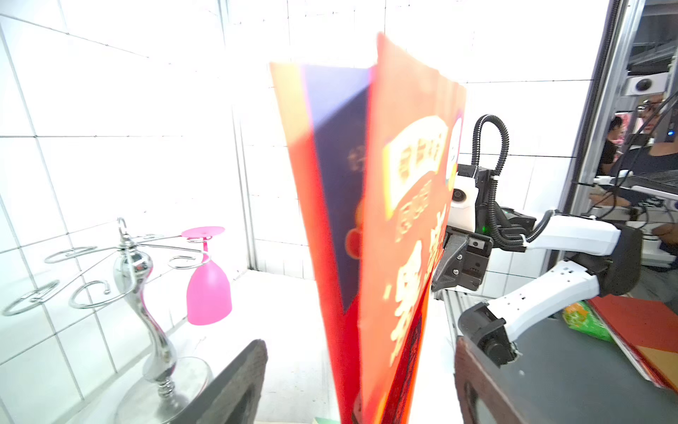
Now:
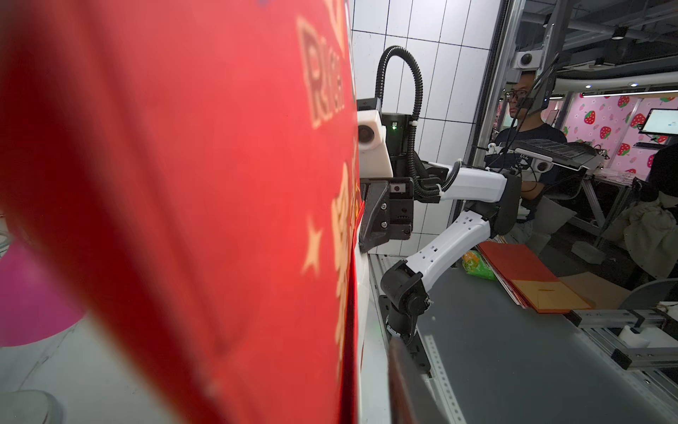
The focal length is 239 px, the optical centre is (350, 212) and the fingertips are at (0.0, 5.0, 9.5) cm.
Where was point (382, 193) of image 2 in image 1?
[460, 246]
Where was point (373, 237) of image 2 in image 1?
[444, 280]
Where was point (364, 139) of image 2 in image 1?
[457, 198]
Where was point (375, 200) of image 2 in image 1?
[453, 250]
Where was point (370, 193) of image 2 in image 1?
[450, 243]
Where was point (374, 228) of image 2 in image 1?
[446, 273]
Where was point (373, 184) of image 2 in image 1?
[454, 236]
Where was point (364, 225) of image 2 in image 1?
[439, 269]
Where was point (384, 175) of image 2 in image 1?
[466, 229]
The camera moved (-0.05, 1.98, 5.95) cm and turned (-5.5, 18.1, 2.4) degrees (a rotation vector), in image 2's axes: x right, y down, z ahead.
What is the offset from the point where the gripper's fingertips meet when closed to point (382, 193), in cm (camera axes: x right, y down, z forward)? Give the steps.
Same point in image 1: (460, 246)
Lens distortion: small, but non-square pixels can throw off triangulation
Depth ≈ 25.5 cm
Right of the camera = (x - centre x) × depth / focal length = (382 - 350) × 25.5 / 239 = 3.4 cm
Down from the camera = (y - centre y) × depth / focal length = (193 - 212) × 25.5 / 239 = -2.0 cm
From the fingertips = (right, down, depth) - fingertips = (3.4, -2.0, 25.5) - (0.0, 5.0, 9.5) = (3.4, -7.0, 16.0) cm
Between the fingers? no
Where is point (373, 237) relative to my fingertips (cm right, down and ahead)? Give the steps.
Same point in image 1: (444, 280)
Lens distortion: small, but non-square pixels can throw off triangulation
Depth ≈ 25.2 cm
Right of the camera ≈ 2.4 cm
Down from the camera ≈ 2.4 cm
From the fingertips = (right, down, depth) - fingertips = (2.4, 2.4, 25.2) - (0.0, 5.0, 9.5) = (2.4, -2.6, 15.7) cm
Between the fingers? no
